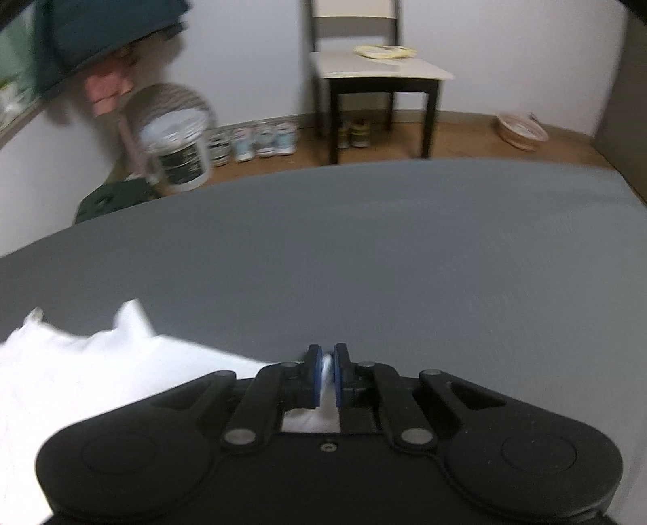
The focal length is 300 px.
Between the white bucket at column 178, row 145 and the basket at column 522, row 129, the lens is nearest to the white bucket.
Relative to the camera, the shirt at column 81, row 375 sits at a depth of 154 mm.
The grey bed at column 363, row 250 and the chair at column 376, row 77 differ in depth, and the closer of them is the grey bed.
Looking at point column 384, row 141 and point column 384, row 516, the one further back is point column 384, row 141.
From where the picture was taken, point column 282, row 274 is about 203 mm away.
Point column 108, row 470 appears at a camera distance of 38 mm.
